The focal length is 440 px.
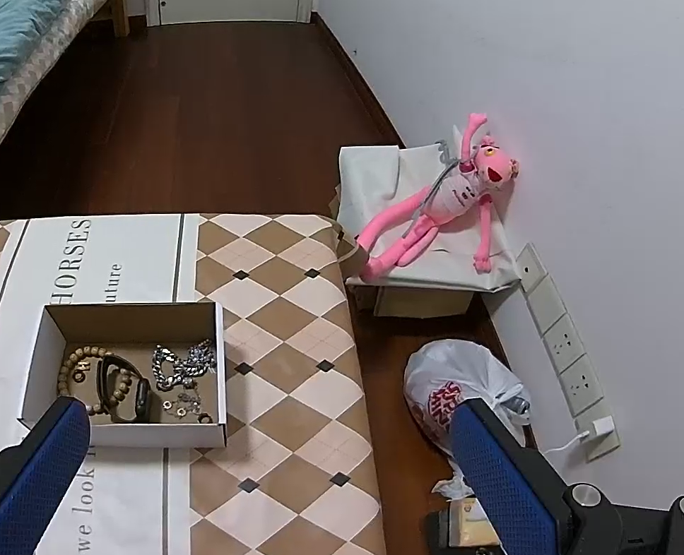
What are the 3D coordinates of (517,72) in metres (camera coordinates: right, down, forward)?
(0.382, -0.419, 0.787)

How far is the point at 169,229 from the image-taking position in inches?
20.53

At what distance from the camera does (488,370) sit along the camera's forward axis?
0.817 meters

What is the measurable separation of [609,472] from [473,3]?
102.6 centimetres

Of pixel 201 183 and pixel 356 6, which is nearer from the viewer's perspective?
pixel 201 183

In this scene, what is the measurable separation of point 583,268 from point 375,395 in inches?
19.78

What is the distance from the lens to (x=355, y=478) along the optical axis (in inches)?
14.90

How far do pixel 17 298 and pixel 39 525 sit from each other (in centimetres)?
47.2

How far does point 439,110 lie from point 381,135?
0.449 meters

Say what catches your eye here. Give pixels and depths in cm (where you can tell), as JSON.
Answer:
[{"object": "wooden bead bracelet", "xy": [71, 366]}, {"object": "white plastic bag", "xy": [455, 397]}, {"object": "pink plush toy", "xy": [440, 205], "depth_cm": 93.7}, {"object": "shallow white cardboard box", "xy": [24, 361]}, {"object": "black band", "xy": [131, 397]}, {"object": "checked cloth", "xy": [292, 361], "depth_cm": 44.2}]

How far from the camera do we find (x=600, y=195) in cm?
64.1

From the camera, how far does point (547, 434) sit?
78.8 cm

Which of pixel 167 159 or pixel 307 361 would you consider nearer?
pixel 307 361

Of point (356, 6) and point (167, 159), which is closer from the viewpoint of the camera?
point (167, 159)

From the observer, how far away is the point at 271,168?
1.335 m

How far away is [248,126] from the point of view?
57.52 inches

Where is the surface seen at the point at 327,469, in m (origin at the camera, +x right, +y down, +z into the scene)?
(-0.009, 0.178, 0.379)

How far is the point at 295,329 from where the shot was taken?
1.532 feet
